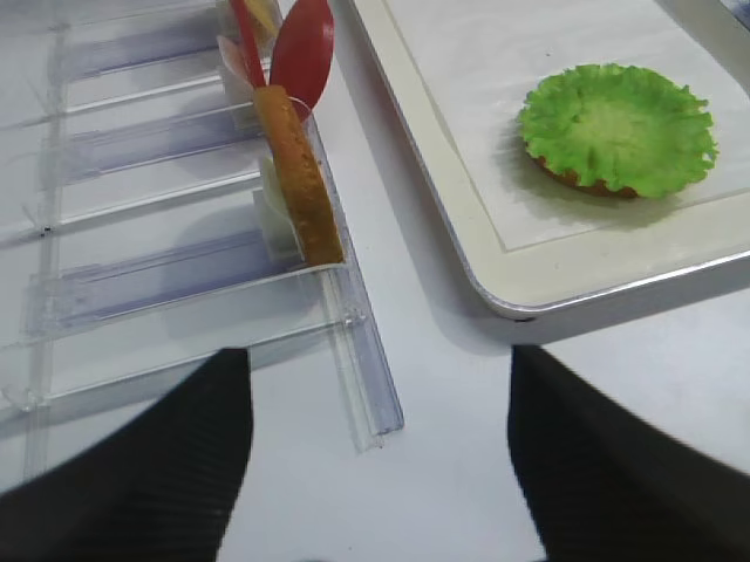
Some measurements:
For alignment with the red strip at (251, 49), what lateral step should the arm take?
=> Around 0.072 meters left.
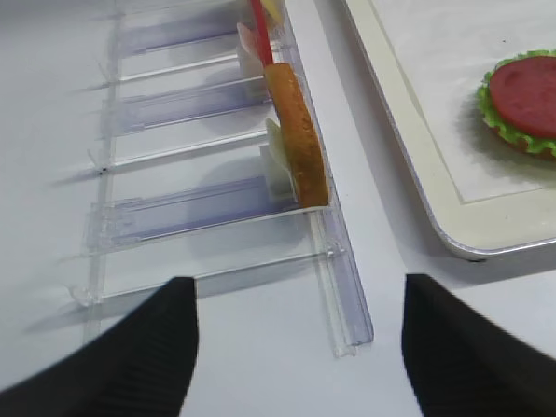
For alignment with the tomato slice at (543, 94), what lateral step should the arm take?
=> Around 0.179 meters right.
